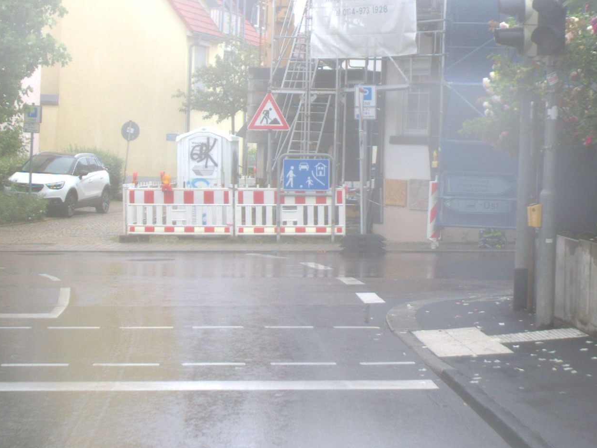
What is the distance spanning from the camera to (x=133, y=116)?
57.7 m

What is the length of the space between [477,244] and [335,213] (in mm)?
6728

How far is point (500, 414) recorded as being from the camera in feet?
33.2

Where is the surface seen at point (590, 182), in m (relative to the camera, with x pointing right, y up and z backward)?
(2.65, 0.38, -14.99)

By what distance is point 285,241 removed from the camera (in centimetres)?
3171

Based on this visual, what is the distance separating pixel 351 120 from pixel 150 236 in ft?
14.8

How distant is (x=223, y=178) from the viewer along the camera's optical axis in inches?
1291

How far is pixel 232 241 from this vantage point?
3194 cm

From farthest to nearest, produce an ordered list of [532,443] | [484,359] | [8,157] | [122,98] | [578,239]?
[122,98] → [8,157] → [578,239] → [484,359] → [532,443]

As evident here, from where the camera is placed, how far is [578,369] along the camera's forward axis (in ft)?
39.4

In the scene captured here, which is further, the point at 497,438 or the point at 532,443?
the point at 497,438

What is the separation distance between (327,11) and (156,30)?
2565 centimetres

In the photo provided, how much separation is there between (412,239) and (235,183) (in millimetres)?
3719

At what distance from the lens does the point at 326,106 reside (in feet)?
106

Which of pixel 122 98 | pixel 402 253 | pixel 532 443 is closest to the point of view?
pixel 532 443

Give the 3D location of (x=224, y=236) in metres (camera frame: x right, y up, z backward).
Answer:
(-1.43, -0.24, -31.76)

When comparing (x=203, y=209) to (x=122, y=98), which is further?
(x=122, y=98)

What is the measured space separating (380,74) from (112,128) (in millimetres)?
26934

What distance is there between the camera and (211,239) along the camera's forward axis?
1285 inches

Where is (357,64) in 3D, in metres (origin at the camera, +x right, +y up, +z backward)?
(1.25, 3.37, -35.01)

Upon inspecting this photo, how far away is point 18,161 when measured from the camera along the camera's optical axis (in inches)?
1658

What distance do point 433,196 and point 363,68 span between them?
2976 millimetres

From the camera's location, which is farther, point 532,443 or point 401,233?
point 401,233
